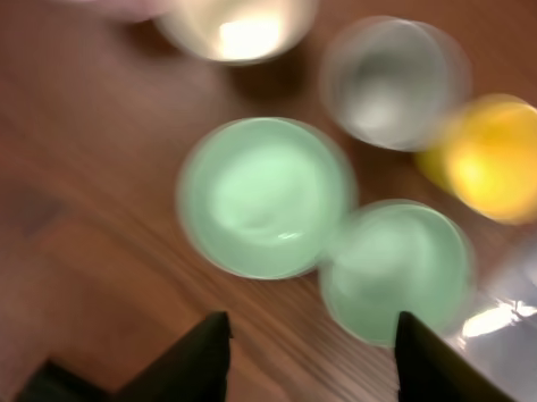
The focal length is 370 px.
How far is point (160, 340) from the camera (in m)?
0.328
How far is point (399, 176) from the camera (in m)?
0.322
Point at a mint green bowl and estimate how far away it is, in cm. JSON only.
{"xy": [265, 181], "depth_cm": 31.1}
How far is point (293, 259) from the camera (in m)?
0.326
